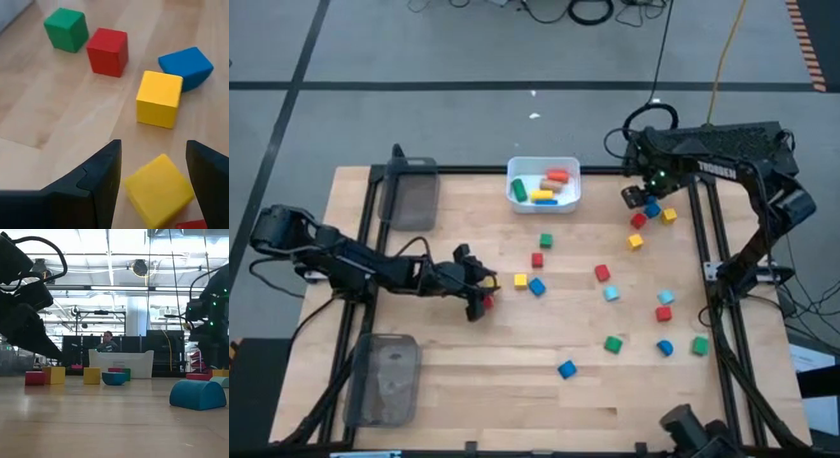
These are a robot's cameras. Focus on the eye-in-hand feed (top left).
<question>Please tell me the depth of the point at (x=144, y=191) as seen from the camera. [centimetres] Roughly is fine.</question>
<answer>It's about 11 centimetres away.</answer>
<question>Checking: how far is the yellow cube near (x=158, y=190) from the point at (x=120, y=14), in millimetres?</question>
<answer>Around 225 millimetres.</answer>
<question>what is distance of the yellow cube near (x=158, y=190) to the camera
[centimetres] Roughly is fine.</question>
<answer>That's 11 centimetres.</answer>
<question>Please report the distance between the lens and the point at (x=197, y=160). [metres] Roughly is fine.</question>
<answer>Maybe 0.09 metres.</answer>
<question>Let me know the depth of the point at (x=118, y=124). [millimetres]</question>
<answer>The point at (x=118, y=124) sits about 169 millimetres away.</answer>
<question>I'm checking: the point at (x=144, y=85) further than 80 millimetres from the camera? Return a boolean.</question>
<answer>True</answer>
